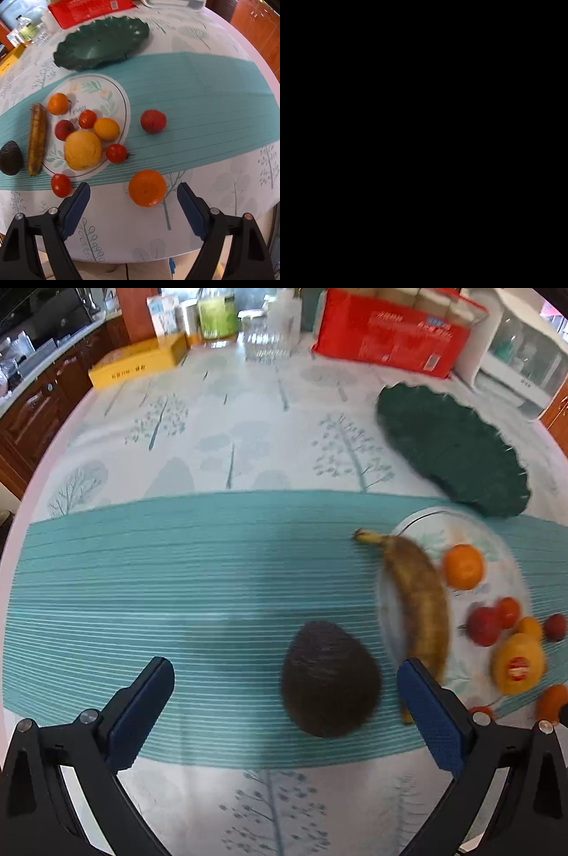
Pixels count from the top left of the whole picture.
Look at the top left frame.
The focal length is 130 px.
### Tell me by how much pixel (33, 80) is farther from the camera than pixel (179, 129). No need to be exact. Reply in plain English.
Estimated 2 in.

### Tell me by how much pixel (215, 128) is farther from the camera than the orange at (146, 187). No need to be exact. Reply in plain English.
Estimated 2 in.

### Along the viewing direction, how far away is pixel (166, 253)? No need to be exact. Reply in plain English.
6 in from the camera.

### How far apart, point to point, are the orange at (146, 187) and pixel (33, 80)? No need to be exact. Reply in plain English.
The distance is about 15 in.

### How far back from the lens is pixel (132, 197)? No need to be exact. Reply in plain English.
Its depth is about 6 in.

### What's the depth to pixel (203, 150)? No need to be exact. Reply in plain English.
About 7 in.

